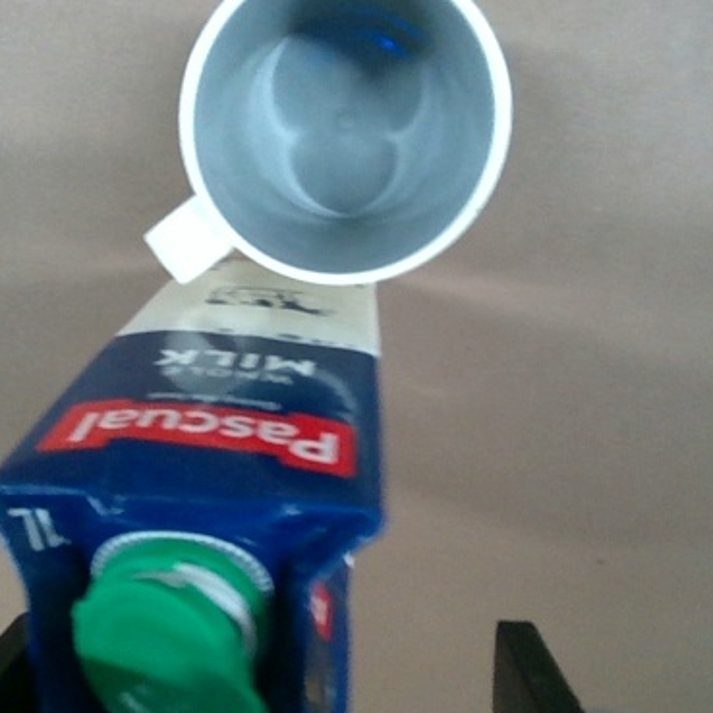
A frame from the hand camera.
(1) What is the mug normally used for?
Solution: It is used for holding drinks.
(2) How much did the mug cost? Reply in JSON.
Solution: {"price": null, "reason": "can't tell from the photo"}
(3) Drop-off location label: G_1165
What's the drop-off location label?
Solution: G_1165
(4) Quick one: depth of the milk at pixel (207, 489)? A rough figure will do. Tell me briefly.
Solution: That's 112 millimetres.
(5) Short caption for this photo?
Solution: Milk carton beside an empty mug
